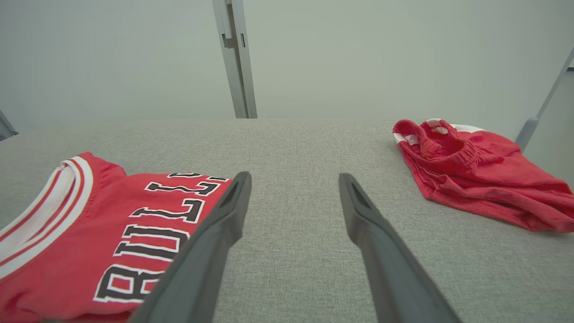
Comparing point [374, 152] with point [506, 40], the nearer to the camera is point [374, 152].
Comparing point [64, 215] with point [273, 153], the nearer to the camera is point [64, 215].
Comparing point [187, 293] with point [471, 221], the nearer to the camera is point [187, 293].
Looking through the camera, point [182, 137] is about 15.0 inches away.
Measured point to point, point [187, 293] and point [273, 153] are 10.6 inches apart.
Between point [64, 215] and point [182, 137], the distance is 8.2 inches.
